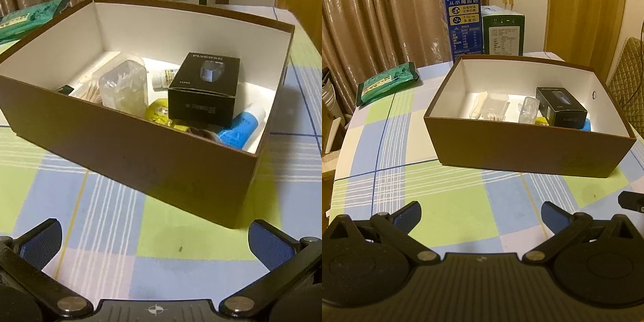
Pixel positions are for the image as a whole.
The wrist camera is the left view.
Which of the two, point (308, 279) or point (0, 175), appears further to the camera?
point (0, 175)

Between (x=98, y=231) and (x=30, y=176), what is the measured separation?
0.127 metres

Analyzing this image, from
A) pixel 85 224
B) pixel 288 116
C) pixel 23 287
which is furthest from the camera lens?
pixel 288 116

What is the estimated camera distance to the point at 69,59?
439mm

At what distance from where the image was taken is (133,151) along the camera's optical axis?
0.840 ft

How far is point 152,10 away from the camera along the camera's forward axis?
1.300 feet

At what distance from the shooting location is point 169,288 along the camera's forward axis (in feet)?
0.804

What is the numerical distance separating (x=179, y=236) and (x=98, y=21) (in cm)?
39.4

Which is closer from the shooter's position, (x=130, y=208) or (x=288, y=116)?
(x=130, y=208)

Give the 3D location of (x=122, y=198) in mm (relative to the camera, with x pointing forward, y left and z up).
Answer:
(311, 42, -42)

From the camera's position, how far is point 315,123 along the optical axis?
1.193 ft

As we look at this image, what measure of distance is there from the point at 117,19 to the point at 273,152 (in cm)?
33.0

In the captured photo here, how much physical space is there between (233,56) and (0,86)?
1.062 ft

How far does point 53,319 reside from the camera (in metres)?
0.056

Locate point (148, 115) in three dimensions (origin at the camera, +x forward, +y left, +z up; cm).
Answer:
(37.1, 1.6, 5.9)

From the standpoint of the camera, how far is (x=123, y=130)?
239 millimetres

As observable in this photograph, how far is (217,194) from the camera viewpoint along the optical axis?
0.244 metres

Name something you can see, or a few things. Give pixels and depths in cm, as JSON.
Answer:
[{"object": "black carton", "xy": [204, 90], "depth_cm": 31.2}, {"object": "blue bottle", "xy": [242, 130], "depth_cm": 32.9}]
